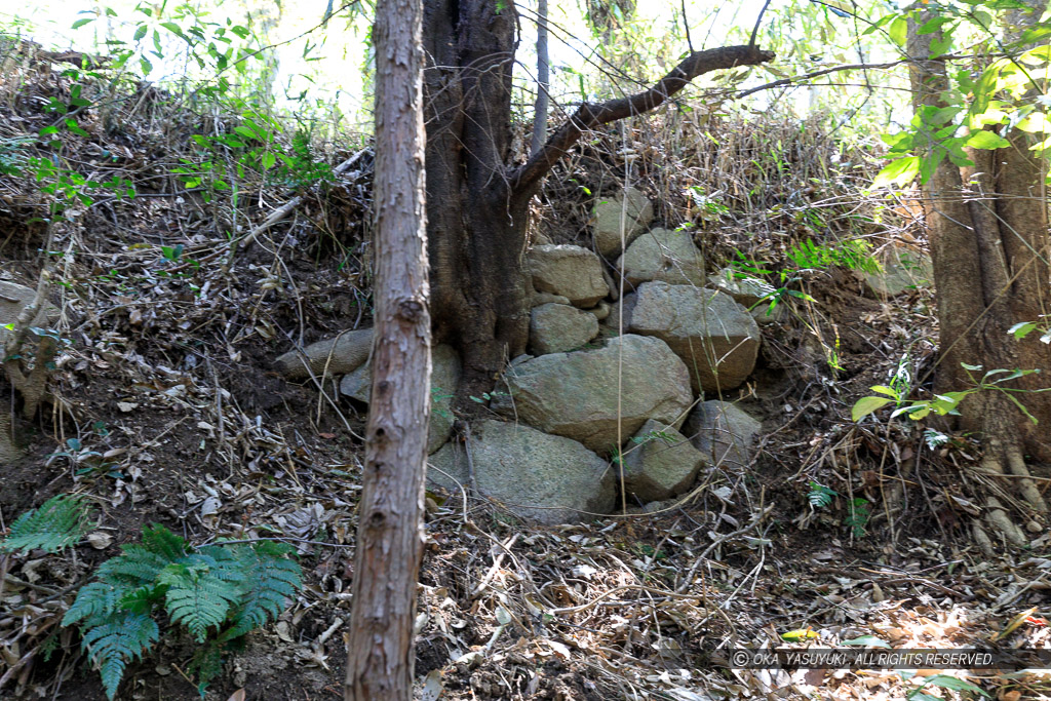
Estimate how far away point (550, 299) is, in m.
4.375
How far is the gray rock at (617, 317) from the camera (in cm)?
454.3
